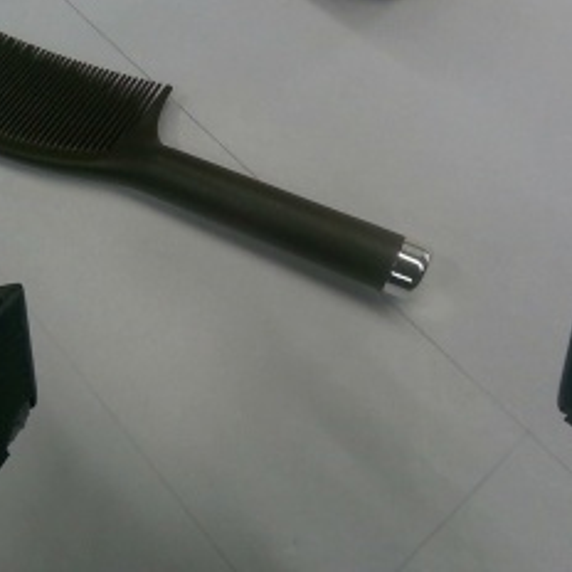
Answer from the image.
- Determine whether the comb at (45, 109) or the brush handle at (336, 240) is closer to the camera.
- The brush handle is nearer the lens.
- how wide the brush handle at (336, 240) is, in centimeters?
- Close to 1.7 cm.
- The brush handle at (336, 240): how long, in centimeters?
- It's about 10.4 cm long.
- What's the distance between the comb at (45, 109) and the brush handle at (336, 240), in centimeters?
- They're about 12.4 cm apart.
